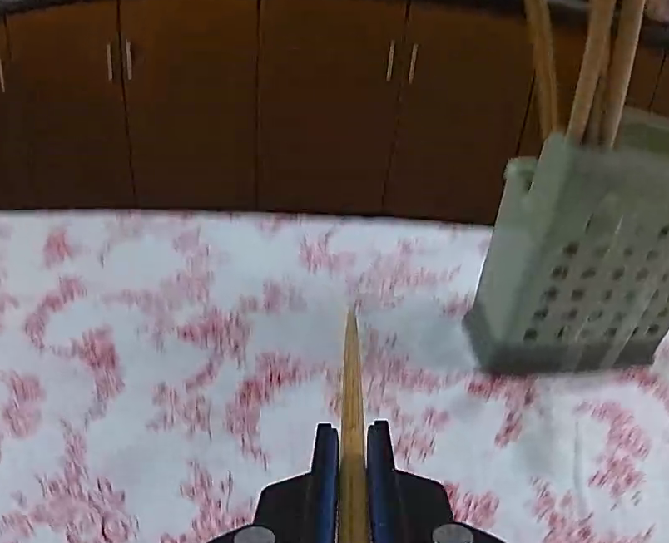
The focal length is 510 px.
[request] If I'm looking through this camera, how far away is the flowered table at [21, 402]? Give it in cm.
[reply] Approximately 22.6 cm.
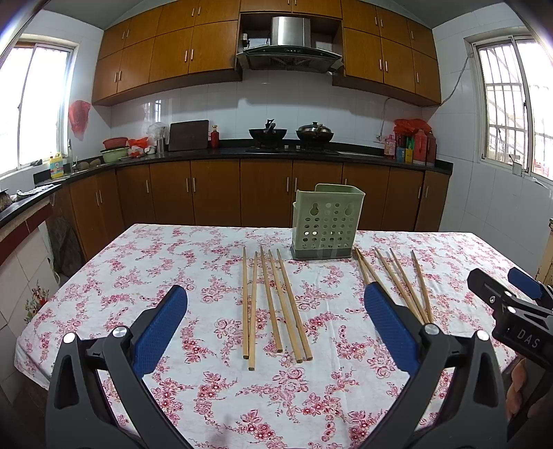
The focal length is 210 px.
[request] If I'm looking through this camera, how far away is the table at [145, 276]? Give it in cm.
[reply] Approximately 32.7 cm.
